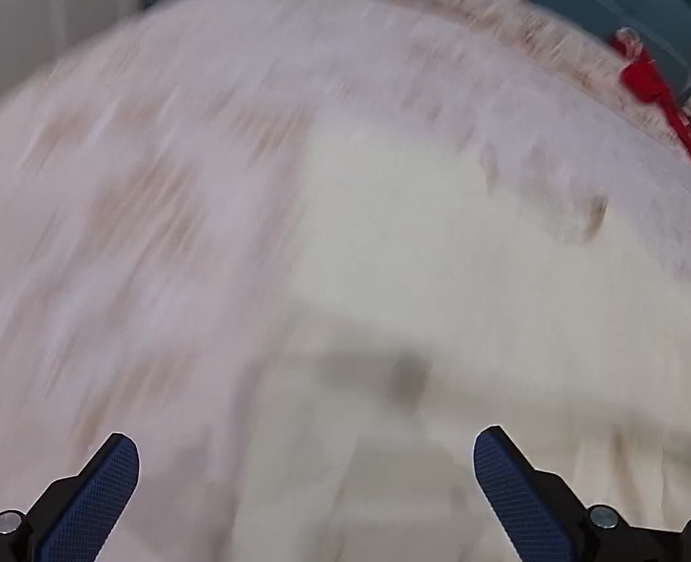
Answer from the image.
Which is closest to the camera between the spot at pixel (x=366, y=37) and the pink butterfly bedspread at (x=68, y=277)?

Going with the pink butterfly bedspread at (x=68, y=277).

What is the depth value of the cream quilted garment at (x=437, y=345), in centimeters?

I'd say 26.4 cm.

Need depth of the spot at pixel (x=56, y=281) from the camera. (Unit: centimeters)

Depth: 21.1 cm.

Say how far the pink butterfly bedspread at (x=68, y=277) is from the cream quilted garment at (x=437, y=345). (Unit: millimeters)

Roughly 241 mm.

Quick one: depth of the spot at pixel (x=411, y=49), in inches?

It's about 26.2 in away.

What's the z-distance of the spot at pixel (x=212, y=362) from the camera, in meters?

About 0.215 m from the camera.

